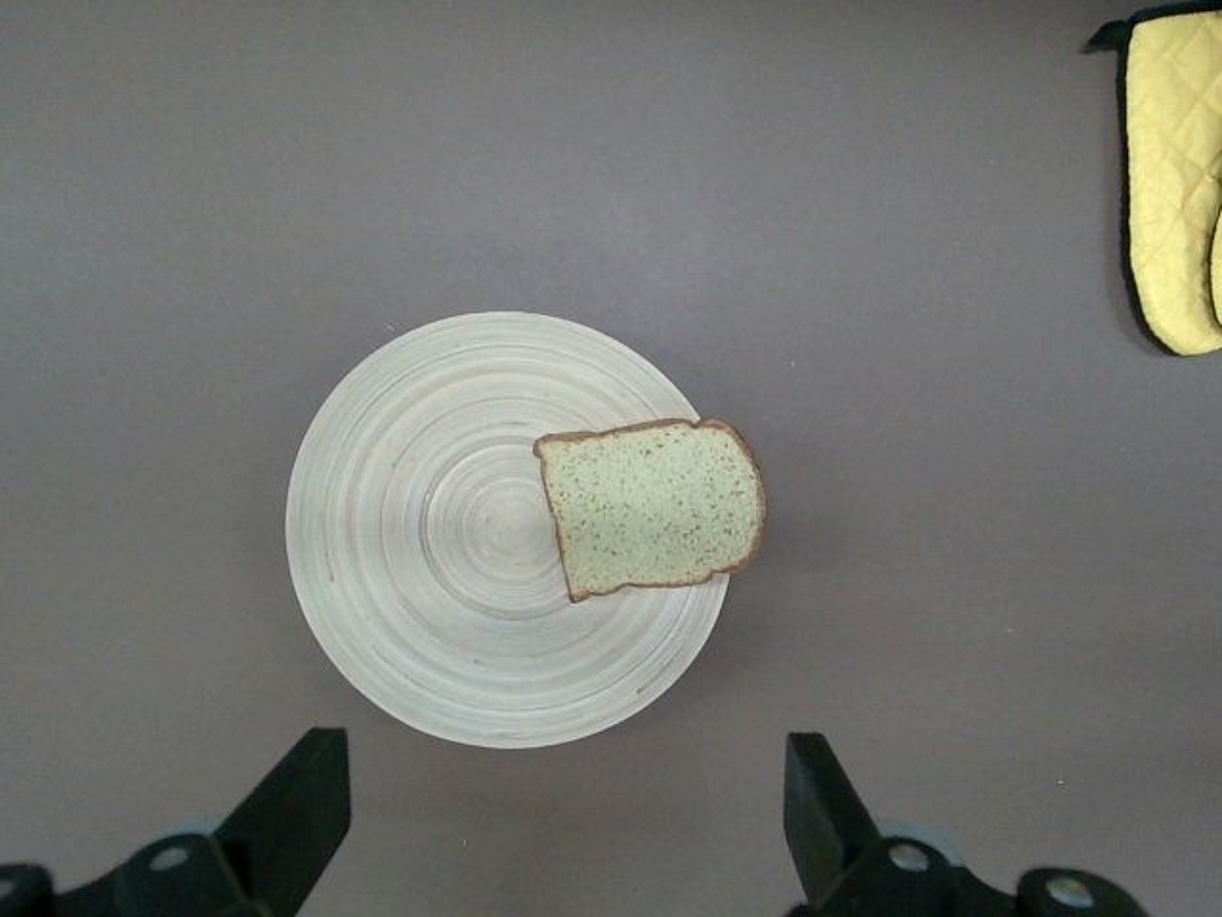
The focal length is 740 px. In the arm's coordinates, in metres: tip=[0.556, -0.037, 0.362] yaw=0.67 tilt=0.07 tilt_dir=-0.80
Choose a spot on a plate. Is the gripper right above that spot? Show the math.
Plate: at (417, 520)
Going straight down, the gripper lands at: (598, 484)
Gap right in the image ≈ -0.128 m
Gap up in the image ≈ -0.028 m
Image right, in the arm's axes = (cos(yaw), sin(yaw)) = (cos(0.67), sin(0.67)) = (0.784, 0.621)
Image up, in the arm's axes = (-sin(yaw), cos(yaw)) = (-0.621, 0.784)
Move = gap right × image right + gap up × image up = -0.128 × (0.784, 0.621) + (-0.028) × (-0.621, 0.784) = (-0.083, -0.101) m
Target = tip + move = (0.556, -0.037) + (-0.083, -0.101) = (0.473, -0.138) m
Distance to move = √((-0.083)² + (-0.101)²) = 0.131 m
Lined up (within 0.02 m)? 0.131 ≥ 0.02, so no
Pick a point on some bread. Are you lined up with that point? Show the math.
Bread: at (655, 505)
Going straight down, the gripper lands at: (598, 484)
Gap right in the image ≈ 0.038 m
Gap up in the image ≈ -0.012 m
Image right, in the arm's axes = (cos(yaw), sin(yaw)) = (cos(0.67), sin(0.67)) = (0.784, 0.621)
Image up, in the arm's axes = (-sin(yaw), cos(yaw)) = (-0.621, 0.784)
Move = gap right × image right + gap up × image up = 0.038 × (0.784, 0.621) + (-0.012) × (-0.621, 0.784) = (0.037, 0.014) m
Target = tip + move = (0.556, -0.037) + (0.037, 0.014) = (0.593, -0.023) m
Distance to move = √(0.037² + 0.014²) = 0.040 m
Lined up (within 0.02 m)? 0.040 ≥ 0.02, so no
